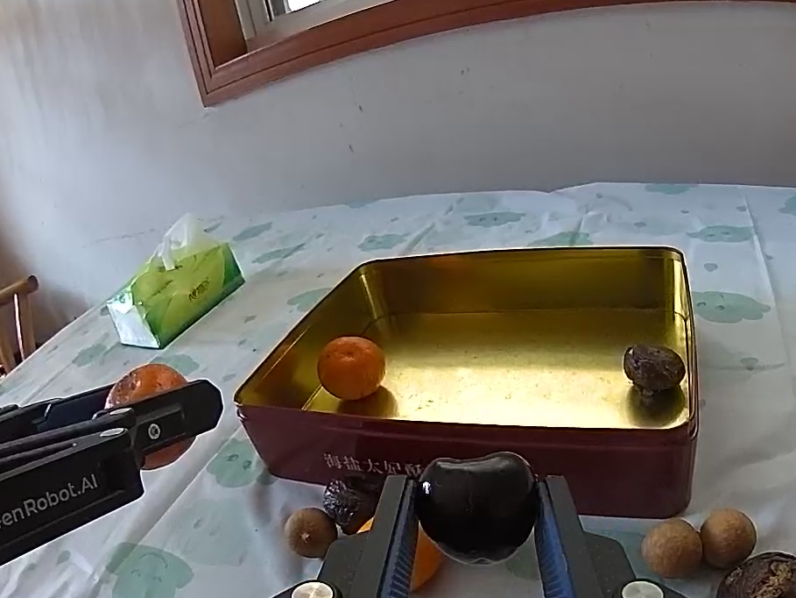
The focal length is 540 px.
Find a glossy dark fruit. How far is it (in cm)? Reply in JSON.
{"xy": [479, 509], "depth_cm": 10.9}
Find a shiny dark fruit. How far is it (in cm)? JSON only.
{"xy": [654, 370], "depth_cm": 27.2}
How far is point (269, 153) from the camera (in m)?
0.905
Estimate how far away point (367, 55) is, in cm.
73.0
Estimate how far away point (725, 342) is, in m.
0.313
